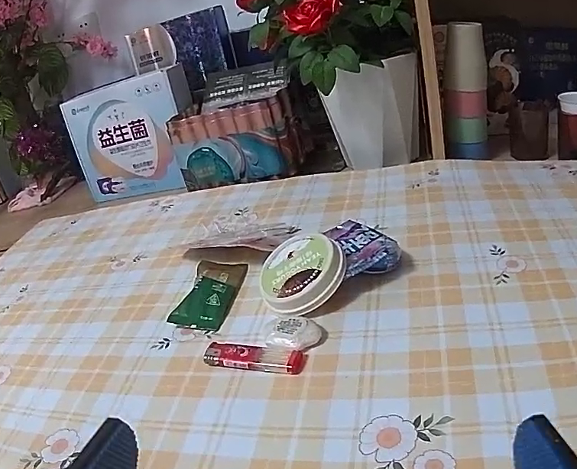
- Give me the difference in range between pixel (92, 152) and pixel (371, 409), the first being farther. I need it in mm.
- Around 614 mm
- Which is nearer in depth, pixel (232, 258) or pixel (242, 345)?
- Pixel (242, 345)
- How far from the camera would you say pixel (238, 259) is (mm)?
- Around 542 mm
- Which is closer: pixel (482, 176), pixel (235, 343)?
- Pixel (235, 343)
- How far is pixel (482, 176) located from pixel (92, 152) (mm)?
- Around 755 mm
